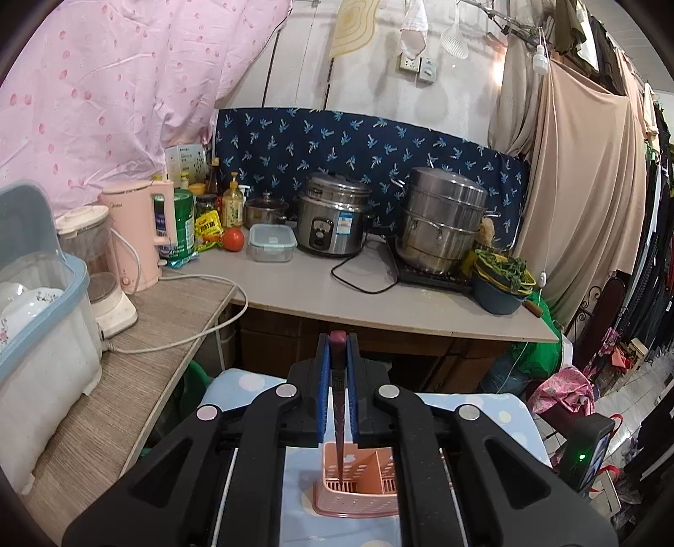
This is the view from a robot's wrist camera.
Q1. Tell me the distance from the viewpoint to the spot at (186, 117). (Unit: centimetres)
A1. ~71.3 centimetres

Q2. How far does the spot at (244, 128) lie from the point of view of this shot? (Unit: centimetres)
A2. ~94.2 centimetres

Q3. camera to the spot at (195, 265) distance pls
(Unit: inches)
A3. ~27.2 inches

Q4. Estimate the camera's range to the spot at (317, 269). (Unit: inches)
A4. ~31.8 inches

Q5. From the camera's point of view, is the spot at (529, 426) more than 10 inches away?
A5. yep

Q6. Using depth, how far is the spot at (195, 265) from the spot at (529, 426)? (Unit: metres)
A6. ~0.972 metres

